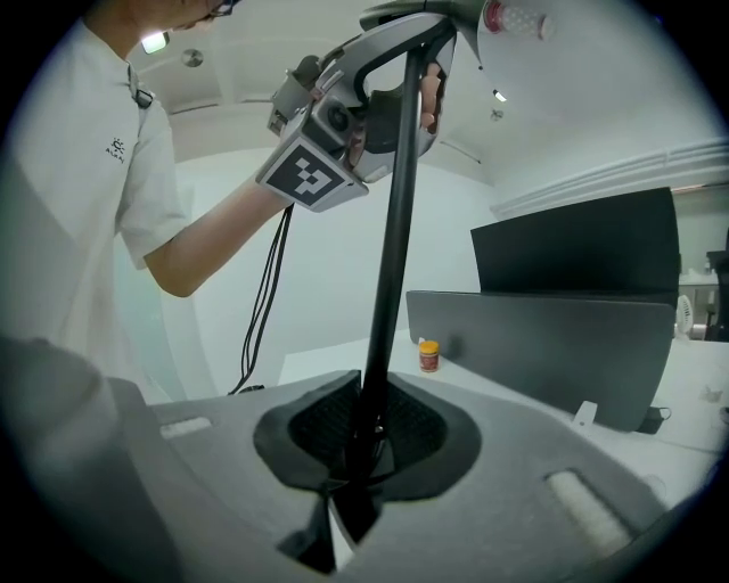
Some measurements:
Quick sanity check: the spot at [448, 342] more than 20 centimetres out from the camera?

yep

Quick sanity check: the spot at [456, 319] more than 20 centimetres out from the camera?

yep

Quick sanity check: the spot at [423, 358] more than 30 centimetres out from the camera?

yep

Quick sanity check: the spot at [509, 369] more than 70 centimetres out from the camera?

nope

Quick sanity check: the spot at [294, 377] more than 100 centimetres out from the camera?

nope

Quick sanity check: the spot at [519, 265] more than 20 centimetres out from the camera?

yep

